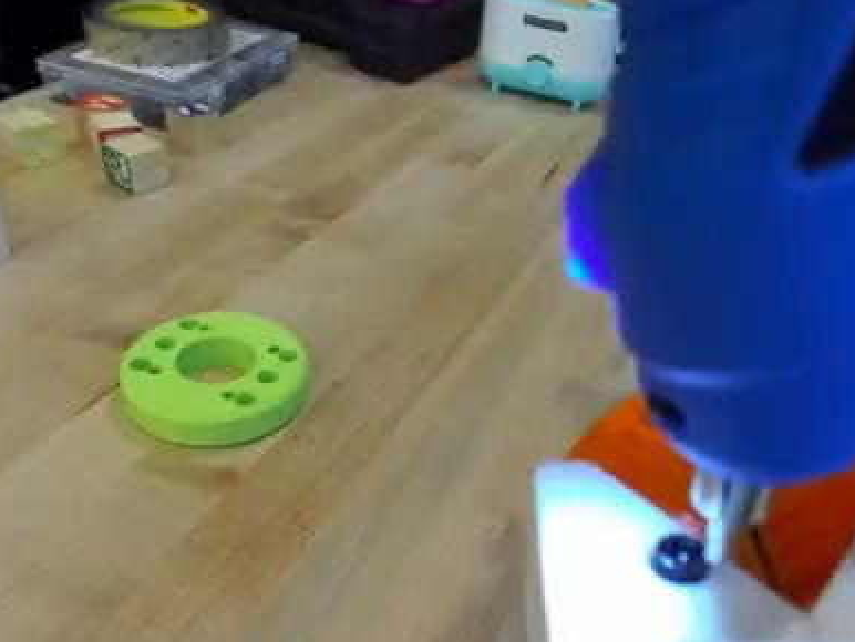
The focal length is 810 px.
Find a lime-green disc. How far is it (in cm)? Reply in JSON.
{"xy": [215, 366], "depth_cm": 41.7}
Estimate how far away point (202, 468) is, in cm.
36.9
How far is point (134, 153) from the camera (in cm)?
54.1
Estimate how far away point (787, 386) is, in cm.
8.8
